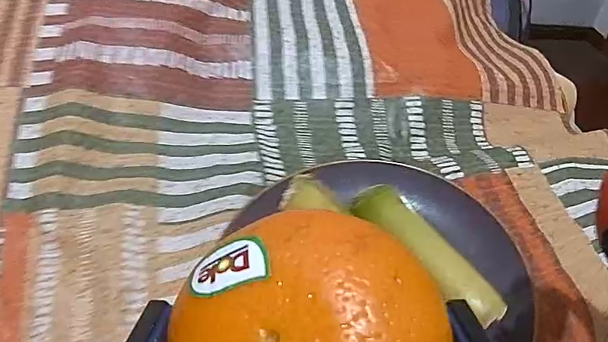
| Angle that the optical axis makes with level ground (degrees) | 46 |
